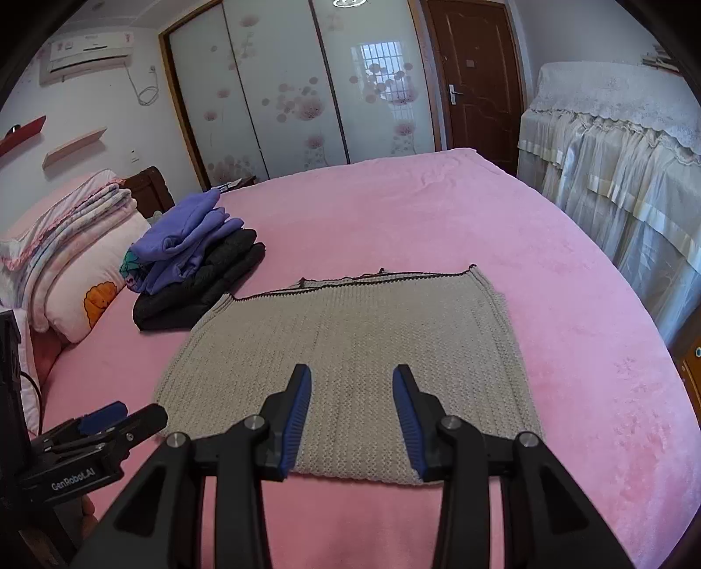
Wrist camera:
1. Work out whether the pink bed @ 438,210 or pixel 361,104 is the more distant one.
The farther one is pixel 361,104.
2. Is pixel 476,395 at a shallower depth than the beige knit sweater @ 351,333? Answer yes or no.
Yes.
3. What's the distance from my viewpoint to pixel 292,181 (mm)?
Depth: 1273mm.
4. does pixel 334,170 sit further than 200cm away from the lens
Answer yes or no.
No.
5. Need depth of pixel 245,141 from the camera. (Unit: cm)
That's 184.3cm.
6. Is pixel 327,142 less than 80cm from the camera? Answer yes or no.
No.
